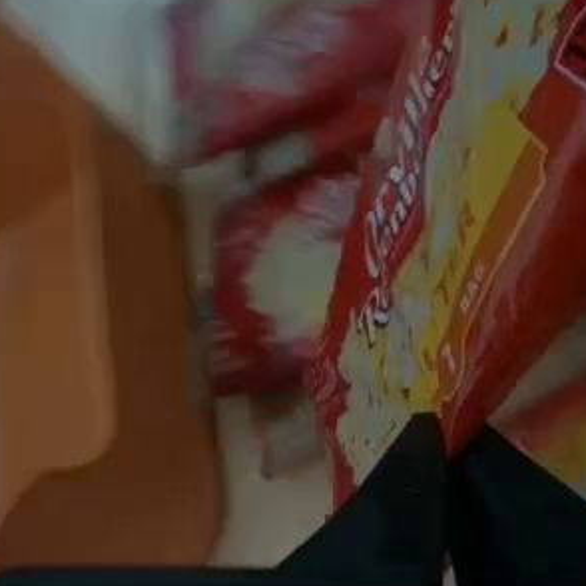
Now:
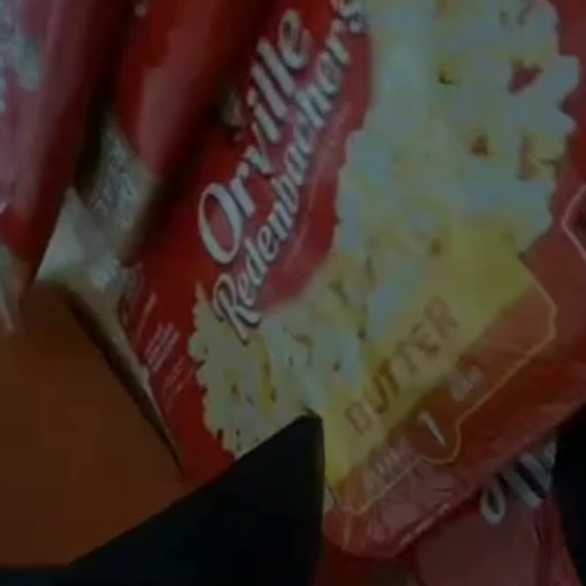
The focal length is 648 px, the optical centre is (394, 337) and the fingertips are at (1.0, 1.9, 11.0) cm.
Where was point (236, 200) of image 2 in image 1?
[376, 214]
